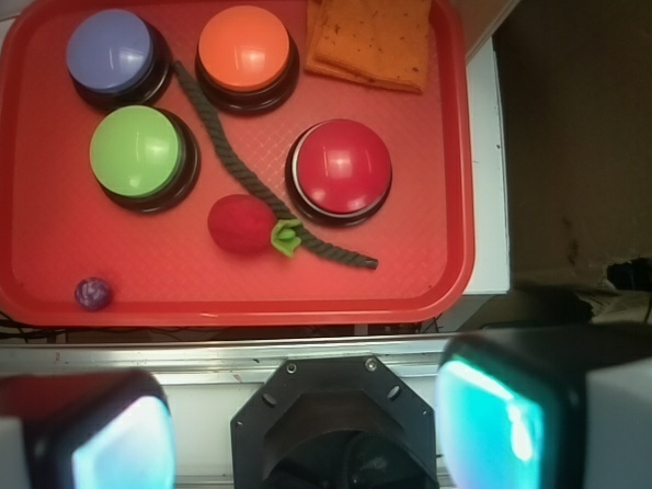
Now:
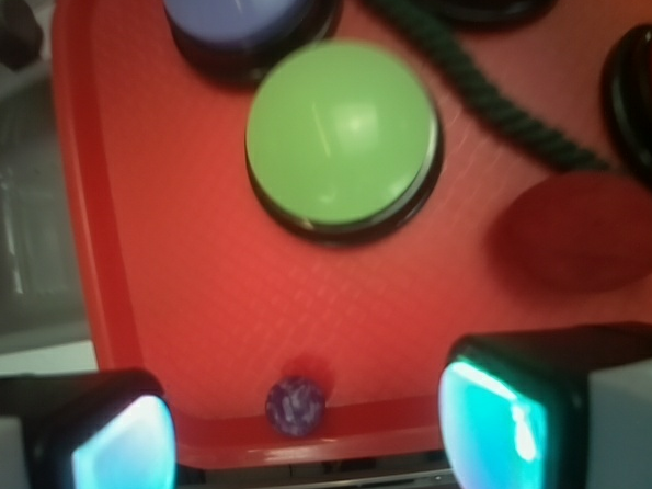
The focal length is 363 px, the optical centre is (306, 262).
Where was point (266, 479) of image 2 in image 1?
[69, 336]
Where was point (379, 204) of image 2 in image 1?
[145, 191]
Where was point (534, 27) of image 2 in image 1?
[263, 118]
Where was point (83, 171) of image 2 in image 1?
[1, 138]
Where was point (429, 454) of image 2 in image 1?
[160, 331]
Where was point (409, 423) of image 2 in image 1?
[150, 311]
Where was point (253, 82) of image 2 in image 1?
[108, 112]
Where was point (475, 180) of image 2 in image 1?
[213, 191]
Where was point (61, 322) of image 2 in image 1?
out of view
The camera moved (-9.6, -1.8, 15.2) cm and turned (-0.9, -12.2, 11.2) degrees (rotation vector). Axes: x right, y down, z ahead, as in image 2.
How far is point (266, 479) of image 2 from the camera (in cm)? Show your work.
In image 1: (69, 336)
Lens distortion: too large to triangulate
Estimated depth ~ 16.7 cm
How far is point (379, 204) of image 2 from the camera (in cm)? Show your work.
In image 1: (145, 191)
Lens distortion: small
Without the rotation = (145, 191) rotated by (0.9, 12.2, -11.2) degrees = (220, 213)
Shift in x = 220 - 379 = -159 px
Pixels from centre = 220 - 306 = -86 px
Depth = (focal length * move right - pixels from centre * move ahead) / shift = (363 * (-9.6) - (-86) * 15.2) / (-159) = (-3484.8 - (-1307.2)) / (-159) = -2177.6 / (-159) = 13.7 cm
